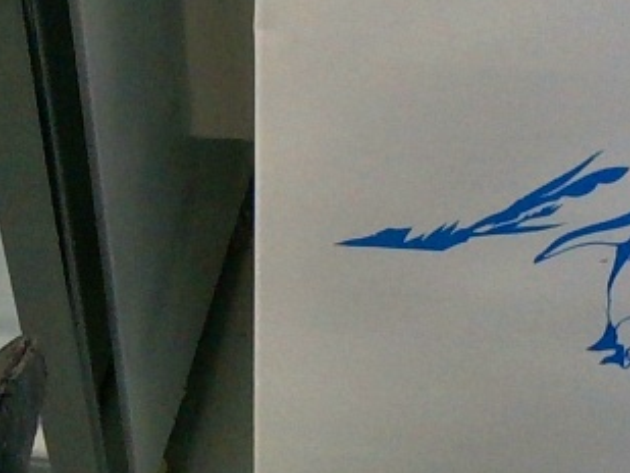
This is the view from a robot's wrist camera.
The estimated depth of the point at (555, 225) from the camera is 32 cm.
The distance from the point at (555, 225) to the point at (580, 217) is 1 cm.
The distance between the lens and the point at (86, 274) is 43 cm.
